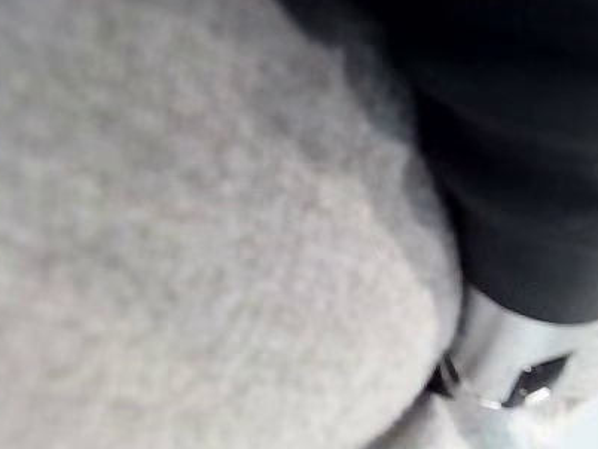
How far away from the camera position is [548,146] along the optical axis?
0.052 meters

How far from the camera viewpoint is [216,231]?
72mm

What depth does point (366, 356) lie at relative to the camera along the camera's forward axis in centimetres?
7.3

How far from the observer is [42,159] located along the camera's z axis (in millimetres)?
69

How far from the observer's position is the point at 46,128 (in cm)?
6.9

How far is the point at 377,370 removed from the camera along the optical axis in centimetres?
7.3

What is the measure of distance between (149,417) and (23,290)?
0.97 inches

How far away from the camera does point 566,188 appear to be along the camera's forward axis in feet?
0.176

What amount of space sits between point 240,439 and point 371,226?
0.123ft

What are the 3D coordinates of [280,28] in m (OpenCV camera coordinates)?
(-0.003, -0.032, 0.076)

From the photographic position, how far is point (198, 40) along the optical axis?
75mm

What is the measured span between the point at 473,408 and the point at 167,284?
0.061 metres

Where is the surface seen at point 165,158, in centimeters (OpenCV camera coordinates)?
(-2.0, -1.0, 7.4)

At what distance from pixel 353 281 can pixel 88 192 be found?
0.041 m

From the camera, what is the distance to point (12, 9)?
6.6 cm

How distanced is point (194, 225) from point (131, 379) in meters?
0.025

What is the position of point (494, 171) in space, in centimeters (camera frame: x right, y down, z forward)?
(2.7, -0.7, 5.8)
